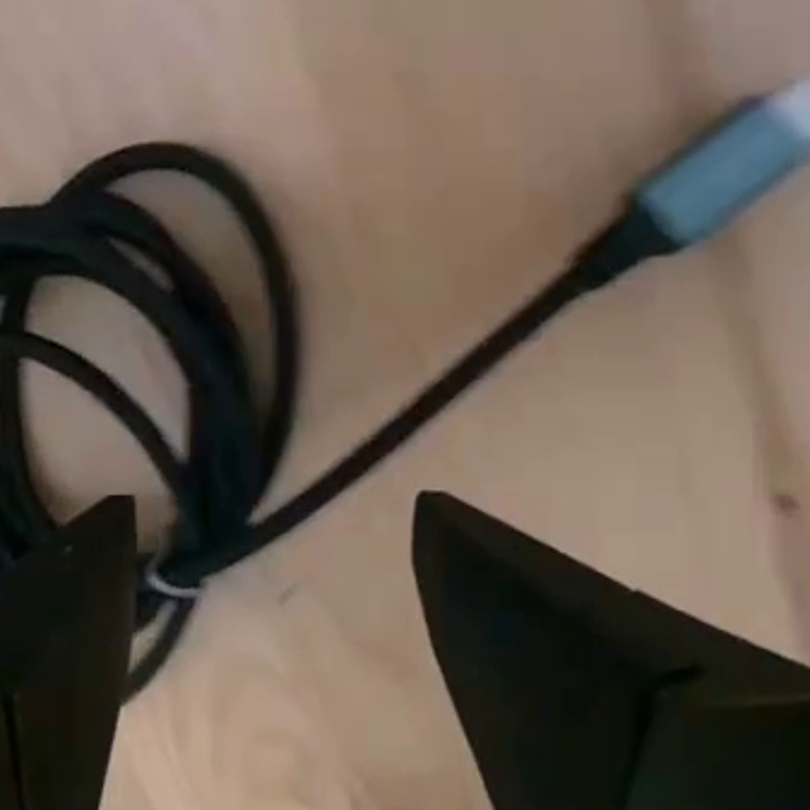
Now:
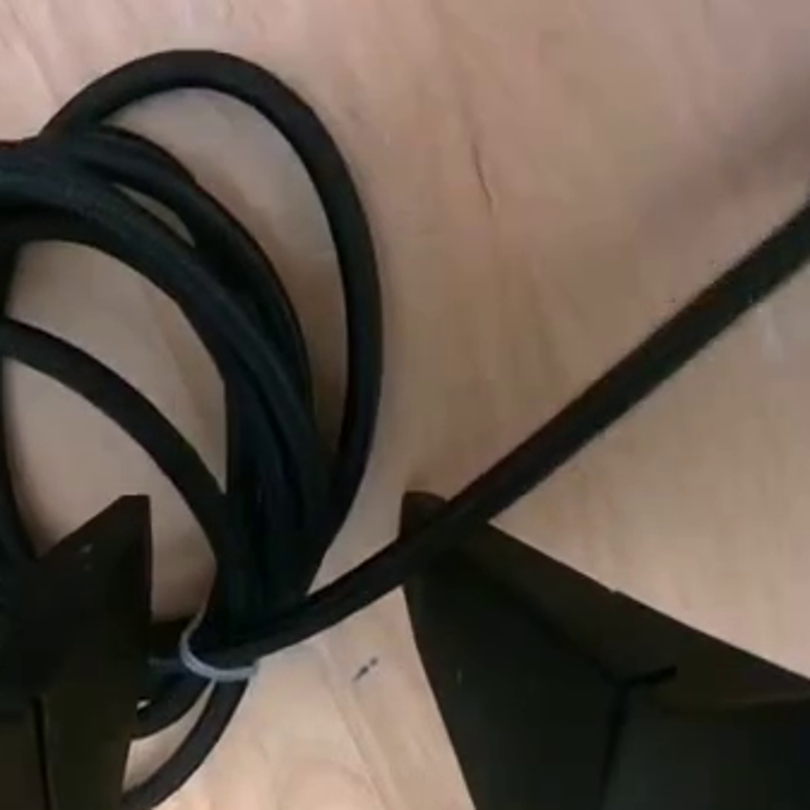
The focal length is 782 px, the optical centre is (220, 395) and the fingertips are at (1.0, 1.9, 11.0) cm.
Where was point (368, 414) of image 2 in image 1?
[285, 398]
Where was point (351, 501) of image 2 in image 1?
[275, 462]
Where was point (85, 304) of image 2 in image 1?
[79, 312]
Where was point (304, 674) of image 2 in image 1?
[241, 594]
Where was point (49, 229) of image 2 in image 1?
[59, 268]
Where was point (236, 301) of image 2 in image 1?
[200, 329]
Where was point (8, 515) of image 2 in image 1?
[22, 479]
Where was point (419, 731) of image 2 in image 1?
[331, 645]
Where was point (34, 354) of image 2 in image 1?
[46, 358]
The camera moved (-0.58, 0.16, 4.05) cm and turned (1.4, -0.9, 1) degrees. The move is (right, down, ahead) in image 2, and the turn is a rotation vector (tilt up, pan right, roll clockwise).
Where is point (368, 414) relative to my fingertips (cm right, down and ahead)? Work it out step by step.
In image 1: (285, 398)
Lens distortion: small
Corrected for the turn = (285, 398) rotated by (-1.4, 0.9, -1) degrees = (298, 416)
Parallax in x = 298 - 368 = -70 px
Pixels from centre = 298 - 220 = 78 px
Depth = (focal length · move right - pixels from centre · move ahead) / parallax = (782 · (-0.58) - 78 · 4.05) / (-70) = (-453.56 - 315.9) / (-70) = -769.46 / (-70) = 11.0 cm
Right of the camera = (x - centre x) · depth / focal length = (368 - 220) · 11.0 / 782 = 2.1 cm
Down from the camera = (y - centre y) · depth / focal length = (414 - 395) · 11.0 / 782 = 0.3 cm
From the fingertips = (right, down, depth) - fingertips = (2.1, 0.3, 11.0) - (1.0, 1.9, 11.0) = (1.1, -1.6, 0.0) cm
Between the fingers? maybe
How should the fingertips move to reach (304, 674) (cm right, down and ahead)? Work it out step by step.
In image 1: (241, 594)
Lens distortion: small
Corrected for the turn = (241, 594) rotated by (-1.4, 0.9, -1) degrees = (257, 614)
Parallax in y = 614 - 674 = -60 px
Pixels from centre = 614 - 395 = 219 px
Depth = (focal length · move down - pixels from centre · move ahead) / parallax = (782 · 0.16 - 219 · 4.05) / (-60) = (125.12 - 886.95) / (-60) = -761.83 / (-60) = 12.7 cm
Right of the camera = (x - centre x) · depth / focal length = (304 - 220) · 12.7 / 782 = 1.4 cm
Down from the camera = (y - centre y) · depth / focal length = (674 - 395) · 12.7 / 782 = 4.5 cm
From the fingertips = (right, down, depth) - fingertips = (1.4, 4.5, 12.7) - (1.0, 1.9, 11.0) = (0.4, 2.6, 1.7) cm
Between the fingers? no
